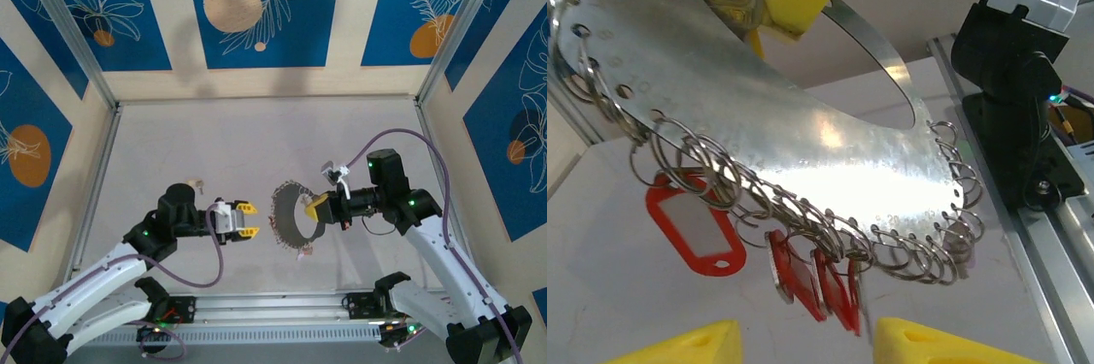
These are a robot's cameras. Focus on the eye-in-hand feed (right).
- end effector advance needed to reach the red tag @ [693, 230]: 3.2cm
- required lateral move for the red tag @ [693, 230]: left
